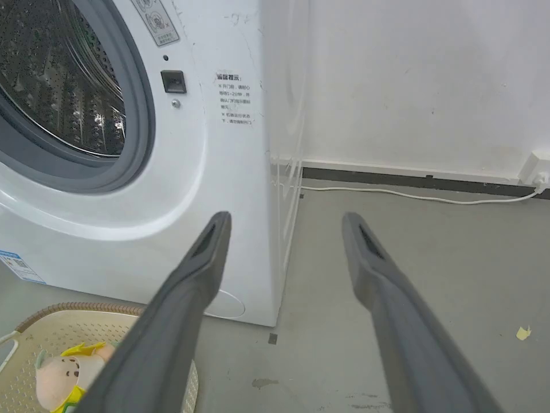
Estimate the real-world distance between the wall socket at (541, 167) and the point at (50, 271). 1243 millimeters
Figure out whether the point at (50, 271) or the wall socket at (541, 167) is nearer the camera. the point at (50, 271)
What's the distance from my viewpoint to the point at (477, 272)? 655 millimeters
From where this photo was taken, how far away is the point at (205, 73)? 248 millimeters
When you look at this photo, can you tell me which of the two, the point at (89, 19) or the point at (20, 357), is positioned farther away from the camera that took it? the point at (20, 357)
